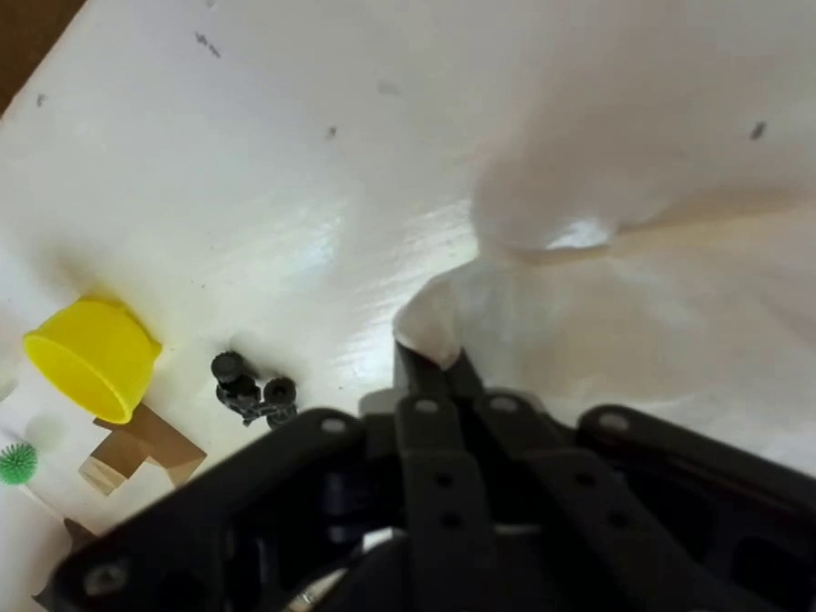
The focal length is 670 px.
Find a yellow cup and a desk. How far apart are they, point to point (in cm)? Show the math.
Yellow cup: pixel (96, 357), depth ≈ 28.7 cm
Desk: pixel (233, 127), depth ≈ 18.8 cm
Offset across the image ≈ 10.2 cm
Depth offset = 28.7 - 18.8 = 9.9 cm
Total distance = √(offset across the image² + depth offset²) = √(10.2² + 9.9²) = 14.2 cm
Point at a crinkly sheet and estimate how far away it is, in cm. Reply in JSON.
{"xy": [672, 328], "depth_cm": 16.1}
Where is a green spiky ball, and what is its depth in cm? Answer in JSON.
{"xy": [16, 463], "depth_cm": 63.4}
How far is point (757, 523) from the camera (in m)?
0.100
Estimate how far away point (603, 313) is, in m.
0.166
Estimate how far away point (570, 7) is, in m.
0.121
